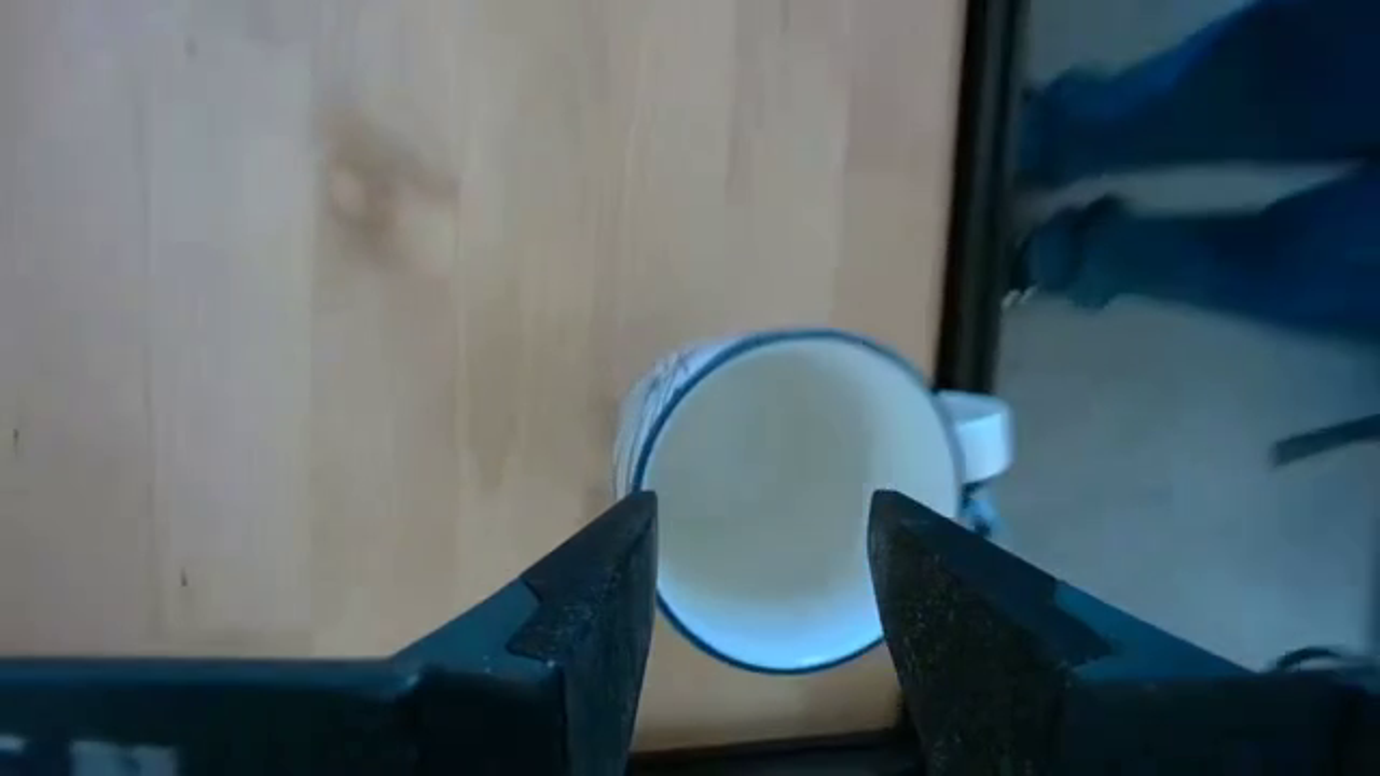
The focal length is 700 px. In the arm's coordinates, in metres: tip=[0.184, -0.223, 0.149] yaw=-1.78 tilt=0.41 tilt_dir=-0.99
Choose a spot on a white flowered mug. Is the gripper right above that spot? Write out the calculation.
White flowered mug: at (783, 421)
Spot straight below the gripper: (678, 467)
Offset right in the picture: about 0.024 m
Offset up in the picture: about 0.010 m
Picture right, in the arm's axes = (cos(yaw), sin(yaw)) = (cos(-1.78), sin(-1.78)) = (-0.208, -0.978)
Picture up, in the arm's axes = (-sin(yaw), cos(yaw)) = (0.978, -0.208)
Move = offset right * picture right + offset up * picture up = 0.024 * (-0.208, -0.978) + 0.010 * (0.978, -0.208) = (0.005, -0.026) m
Target = tip + move = (0.184, -0.223) + (0.005, -0.026) = (0.189, -0.249) m
Length of the move = sqrt(0.005^2 + (-0.026)^2) = 0.026 m
Lined up (within 0.02 m)? 0.026 >= 0.02, so no
